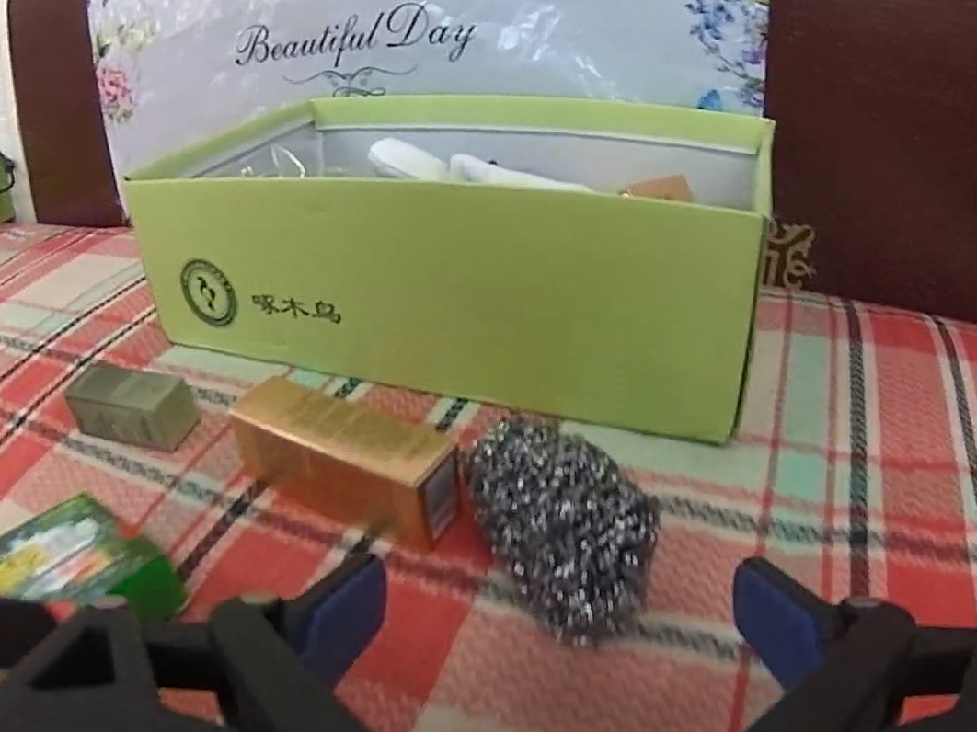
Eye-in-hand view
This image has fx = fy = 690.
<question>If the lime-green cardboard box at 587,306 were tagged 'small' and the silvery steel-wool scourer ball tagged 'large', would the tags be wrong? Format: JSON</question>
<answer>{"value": "yes"}</answer>
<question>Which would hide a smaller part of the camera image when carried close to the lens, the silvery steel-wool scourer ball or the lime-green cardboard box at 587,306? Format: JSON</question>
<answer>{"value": "the silvery steel-wool scourer ball"}</answer>
